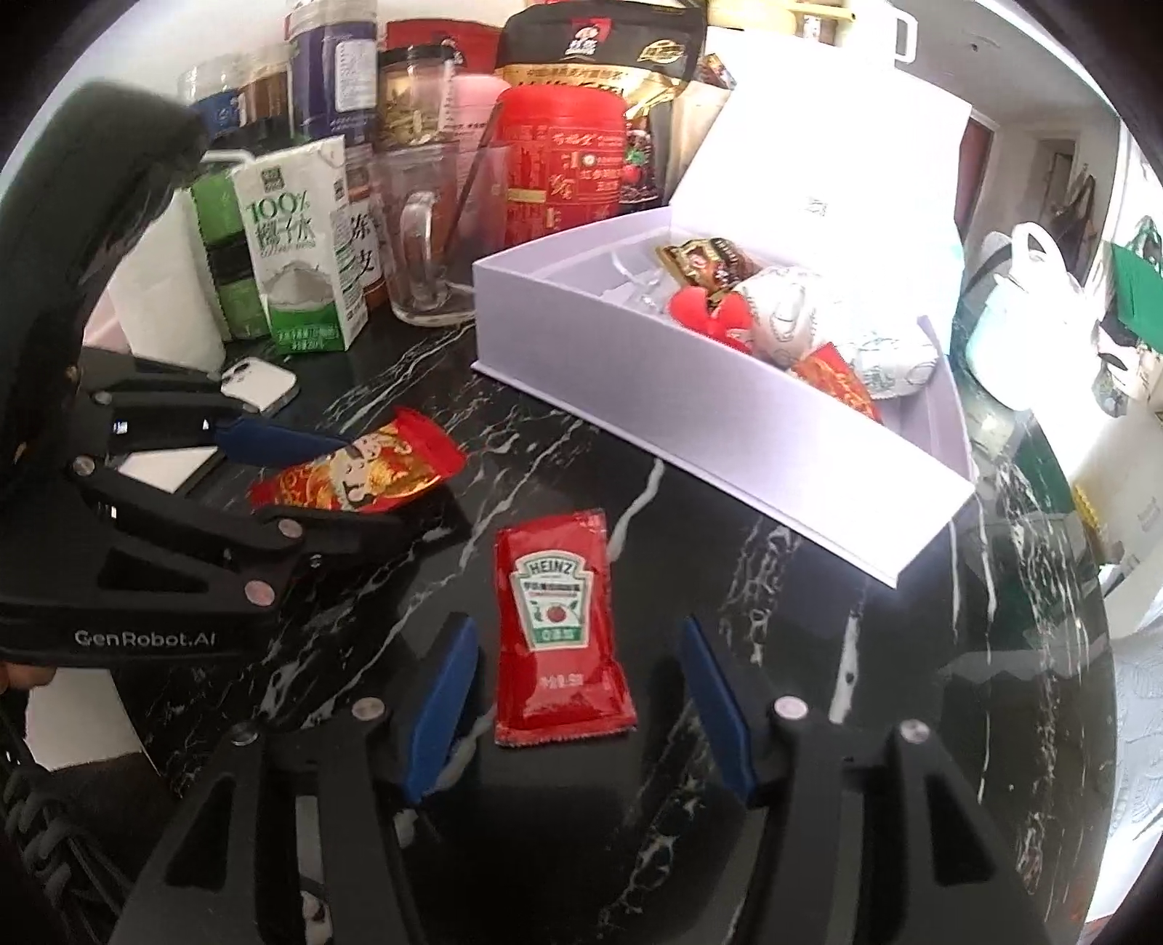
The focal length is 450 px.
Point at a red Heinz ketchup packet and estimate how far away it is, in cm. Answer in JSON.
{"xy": [563, 680], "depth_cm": 11.5}
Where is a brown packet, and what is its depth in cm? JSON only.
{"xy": [712, 264], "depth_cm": 24.4}
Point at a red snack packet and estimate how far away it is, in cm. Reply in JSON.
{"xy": [405, 457], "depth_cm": 15.1}
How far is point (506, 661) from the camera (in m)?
0.12
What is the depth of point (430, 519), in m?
0.16
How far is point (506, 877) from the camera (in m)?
0.08
